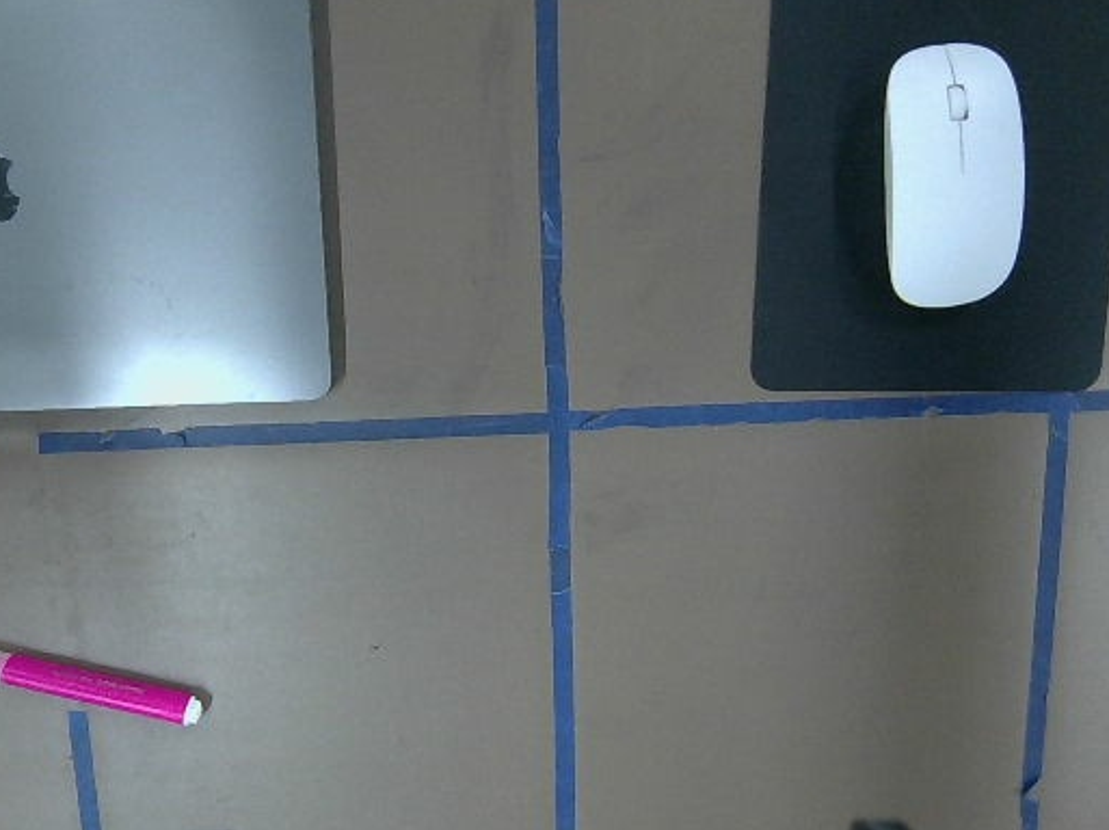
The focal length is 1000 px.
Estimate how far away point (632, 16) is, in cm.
44.5
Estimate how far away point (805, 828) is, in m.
0.518
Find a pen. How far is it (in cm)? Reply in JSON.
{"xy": [70, 677], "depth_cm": 49.7}
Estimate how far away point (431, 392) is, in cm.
47.6
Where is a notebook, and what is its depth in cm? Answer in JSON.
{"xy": [37, 189], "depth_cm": 45.3}
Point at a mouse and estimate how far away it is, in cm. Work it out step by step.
Location: (954, 173)
Edges: (955, 44), (955, 305)
Apparent size = 305 - 44 = 261 px
Physical size ≈ 11.3 cm
Depth = focal length · physical size / apparent size = 1000 · 11.3 / 261 = 43.3 cm
